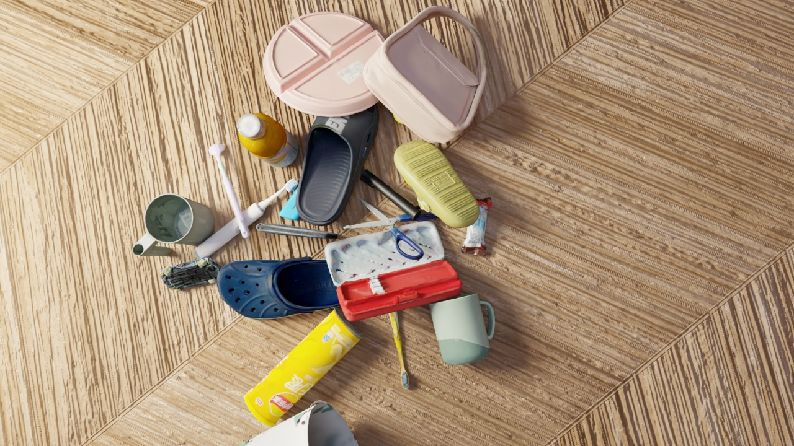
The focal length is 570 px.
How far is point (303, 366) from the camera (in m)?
0.926
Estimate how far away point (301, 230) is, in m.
0.961
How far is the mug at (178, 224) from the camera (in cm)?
98.2
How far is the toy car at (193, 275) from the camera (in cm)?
100.4
